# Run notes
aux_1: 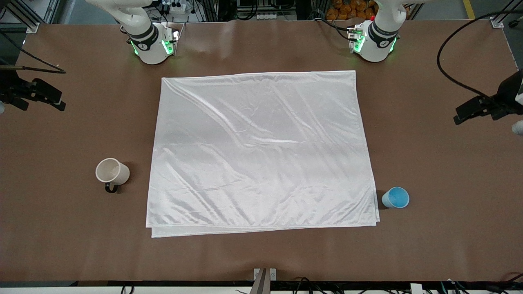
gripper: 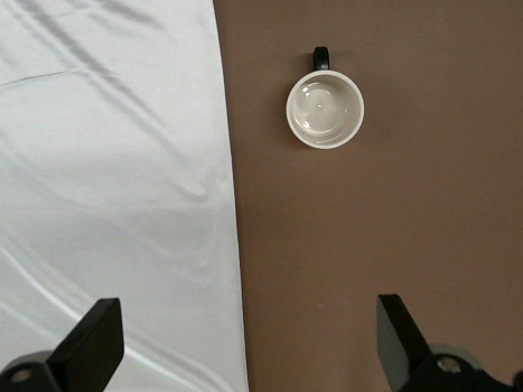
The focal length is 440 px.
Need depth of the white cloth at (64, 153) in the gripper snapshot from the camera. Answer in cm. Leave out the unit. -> 59.3
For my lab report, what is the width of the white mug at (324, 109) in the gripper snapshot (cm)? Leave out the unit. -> 9.2
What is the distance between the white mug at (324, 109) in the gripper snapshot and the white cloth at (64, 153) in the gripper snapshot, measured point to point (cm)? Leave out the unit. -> 36.0
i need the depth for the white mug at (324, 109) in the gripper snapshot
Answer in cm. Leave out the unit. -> 55.0
